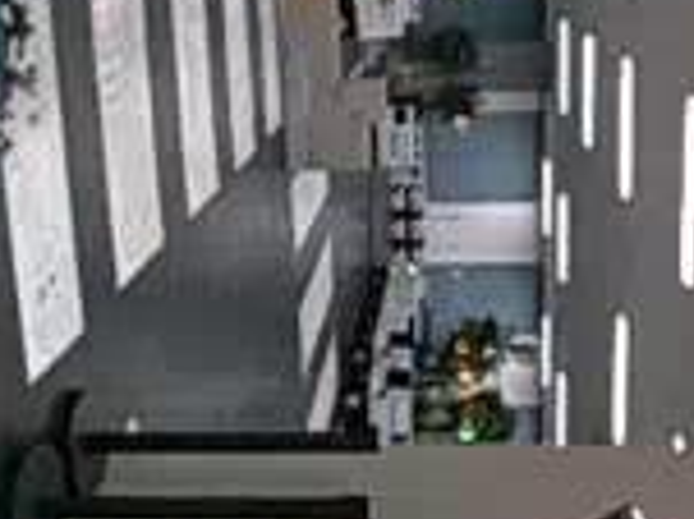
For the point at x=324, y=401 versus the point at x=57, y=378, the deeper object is the point at x=324, y=401.
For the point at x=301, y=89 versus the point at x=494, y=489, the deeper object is the point at x=301, y=89.
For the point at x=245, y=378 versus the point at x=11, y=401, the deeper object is the point at x=245, y=378.
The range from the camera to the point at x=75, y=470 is 286 cm.
